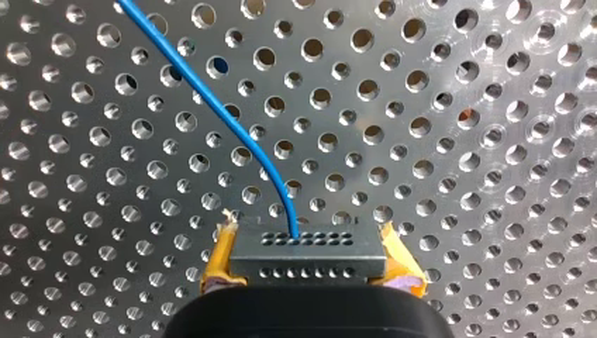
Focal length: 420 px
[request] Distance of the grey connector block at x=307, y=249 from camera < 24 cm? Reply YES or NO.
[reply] YES
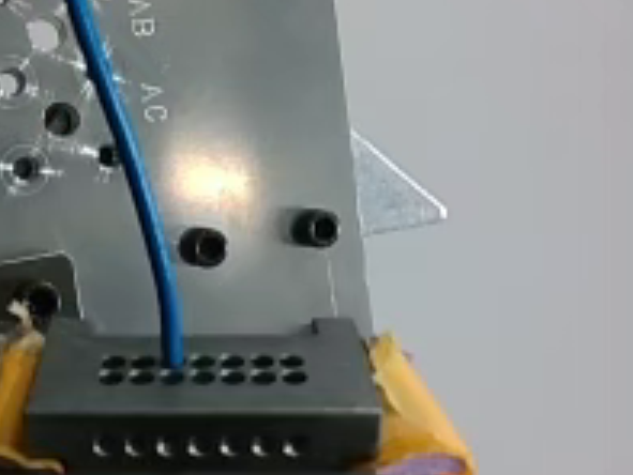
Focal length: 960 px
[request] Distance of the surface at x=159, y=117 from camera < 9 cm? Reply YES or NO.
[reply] NO
